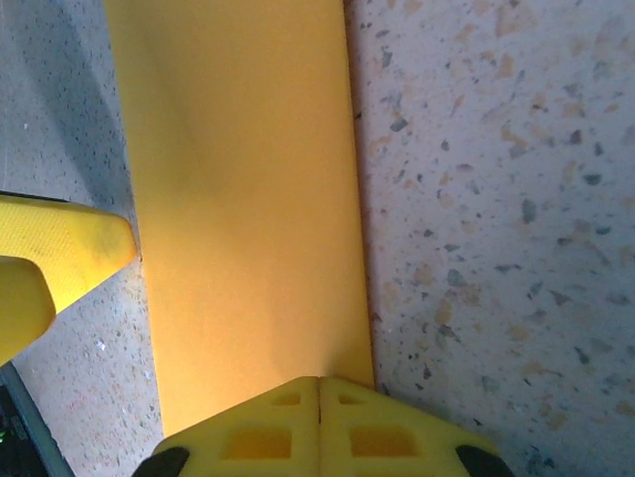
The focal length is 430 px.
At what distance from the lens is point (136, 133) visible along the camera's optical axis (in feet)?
0.491

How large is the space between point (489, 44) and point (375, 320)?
51mm

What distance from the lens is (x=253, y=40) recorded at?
9.9cm

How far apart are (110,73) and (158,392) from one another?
0.401 ft

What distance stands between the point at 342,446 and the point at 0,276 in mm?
67

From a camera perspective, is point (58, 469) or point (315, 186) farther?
point (58, 469)

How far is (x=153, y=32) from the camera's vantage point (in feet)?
0.440

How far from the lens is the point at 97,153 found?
7.15 inches

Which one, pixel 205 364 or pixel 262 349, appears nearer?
pixel 262 349

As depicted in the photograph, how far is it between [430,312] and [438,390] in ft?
0.046

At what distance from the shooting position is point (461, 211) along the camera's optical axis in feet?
0.226

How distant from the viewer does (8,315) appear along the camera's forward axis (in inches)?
3.05

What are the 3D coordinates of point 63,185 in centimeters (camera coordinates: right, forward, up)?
(-13.2, 22.3, 2.8)

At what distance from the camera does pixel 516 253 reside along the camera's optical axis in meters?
0.064

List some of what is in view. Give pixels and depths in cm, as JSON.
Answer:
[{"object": "paper", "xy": [236, 168], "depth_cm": 11.0}]

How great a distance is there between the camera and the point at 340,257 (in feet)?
0.284

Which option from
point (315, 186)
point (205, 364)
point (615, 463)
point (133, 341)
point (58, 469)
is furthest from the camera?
point (58, 469)

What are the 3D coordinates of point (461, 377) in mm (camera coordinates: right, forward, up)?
(24, 72, -23)
